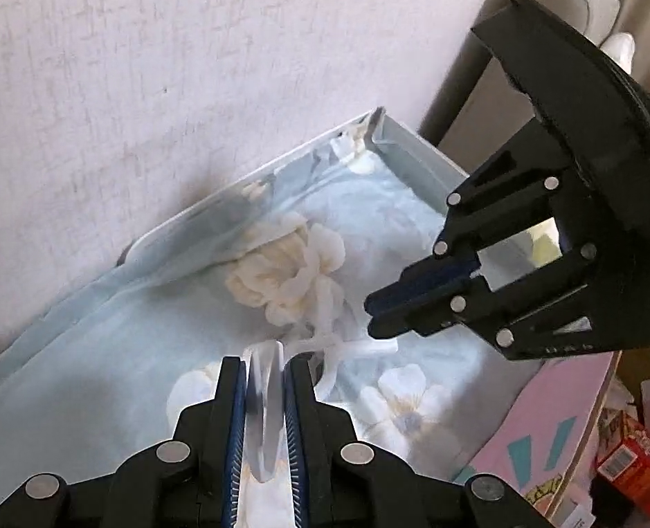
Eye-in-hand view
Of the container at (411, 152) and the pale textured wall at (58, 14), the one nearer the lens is the pale textured wall.
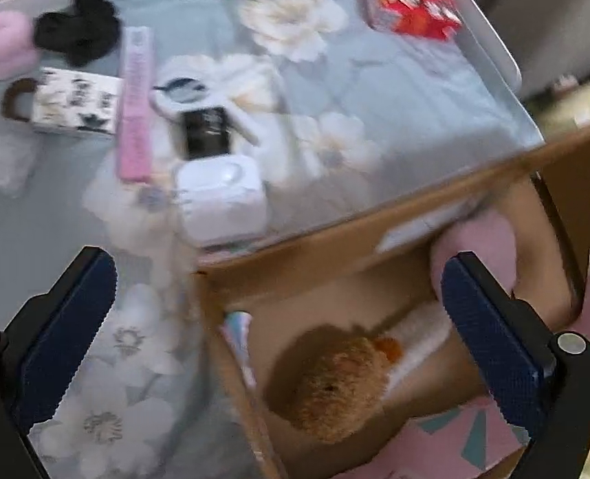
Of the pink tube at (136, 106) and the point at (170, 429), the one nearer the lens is the point at (170, 429).
